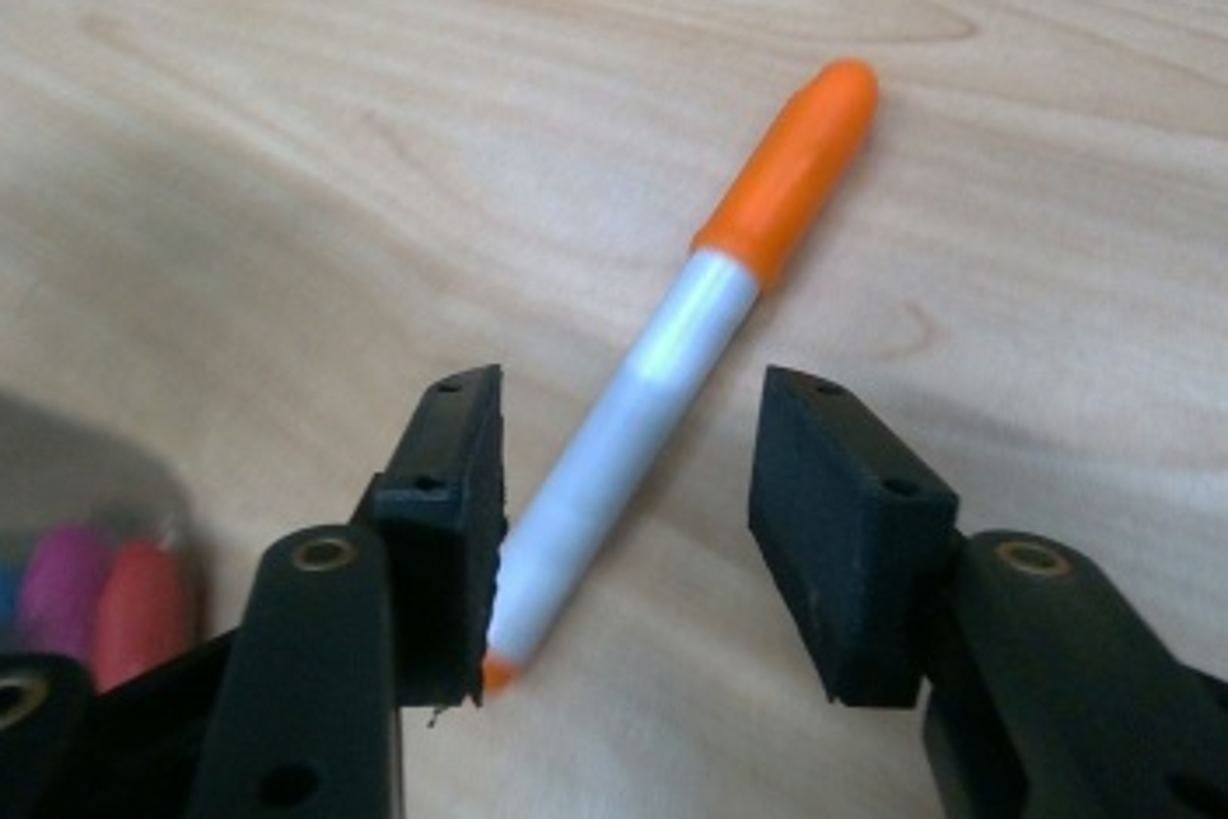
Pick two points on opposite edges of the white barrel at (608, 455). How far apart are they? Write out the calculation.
Real size: about 1.4 cm
Endpoints: (575, 434), (641, 476)
Apparent size = sqrt((641 - 575)^2 + (476 - 434)^2) = 78 px
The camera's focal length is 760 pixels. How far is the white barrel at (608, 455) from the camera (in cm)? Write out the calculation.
Depth = focal length * real size / apparent size = 760 * 1.4 / 78 = 13.6 cm
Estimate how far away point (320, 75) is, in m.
0.20
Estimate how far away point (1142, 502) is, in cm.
12.1
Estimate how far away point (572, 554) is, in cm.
13.3
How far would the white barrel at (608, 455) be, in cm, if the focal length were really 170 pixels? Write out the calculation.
Depth = focal length * real size / apparent size = 170 * 1.4 / 78 = 3.1 cm
